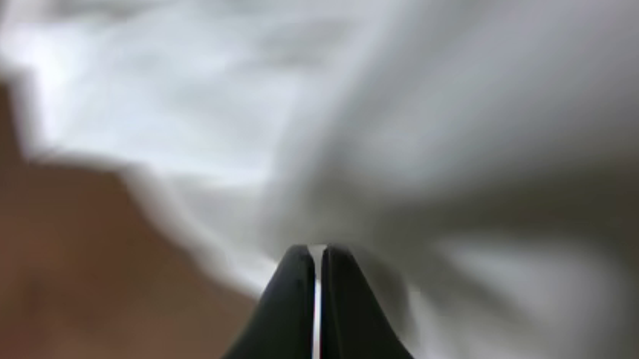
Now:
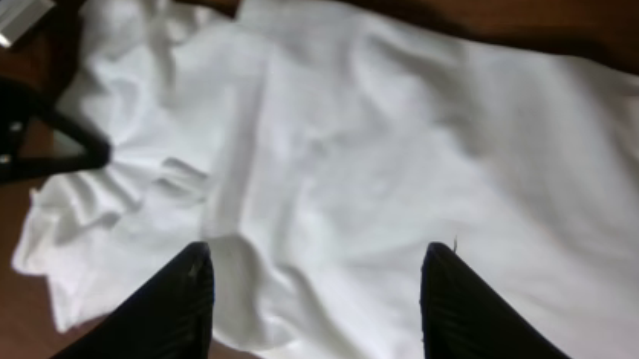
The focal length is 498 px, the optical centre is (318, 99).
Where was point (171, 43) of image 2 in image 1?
out of view
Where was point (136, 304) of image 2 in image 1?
on the gripper
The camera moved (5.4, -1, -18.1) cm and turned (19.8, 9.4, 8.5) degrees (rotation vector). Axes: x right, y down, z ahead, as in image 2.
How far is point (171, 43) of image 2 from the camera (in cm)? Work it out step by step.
Match in image 1: out of view, so can't triangulate
Depth ≈ 33.1 cm
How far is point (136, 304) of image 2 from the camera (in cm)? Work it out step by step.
Match in image 1: it moves with the camera, so can't triangulate
Depth ≈ 6.8 cm
